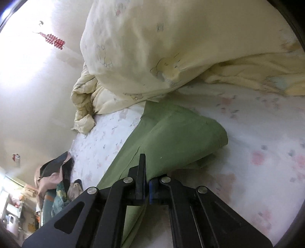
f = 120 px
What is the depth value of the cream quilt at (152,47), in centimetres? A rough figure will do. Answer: Estimated at 12 cm.
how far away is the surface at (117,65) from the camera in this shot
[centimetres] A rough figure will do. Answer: 18 cm.
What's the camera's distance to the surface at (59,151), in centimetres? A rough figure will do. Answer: Roughly 125 cm from the viewpoint.
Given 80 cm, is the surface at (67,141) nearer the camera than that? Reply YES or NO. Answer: NO
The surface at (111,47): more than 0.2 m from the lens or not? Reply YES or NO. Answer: NO
